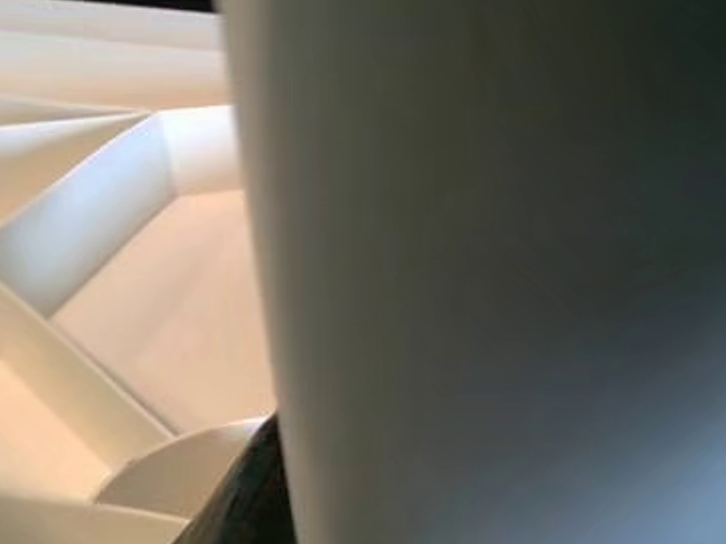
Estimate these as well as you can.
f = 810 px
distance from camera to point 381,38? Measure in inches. 1.8
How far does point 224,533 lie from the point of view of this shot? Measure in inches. 2.6
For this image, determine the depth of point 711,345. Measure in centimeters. 4.6
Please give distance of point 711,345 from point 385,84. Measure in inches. 1.0
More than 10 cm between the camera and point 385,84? no
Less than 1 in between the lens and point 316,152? no
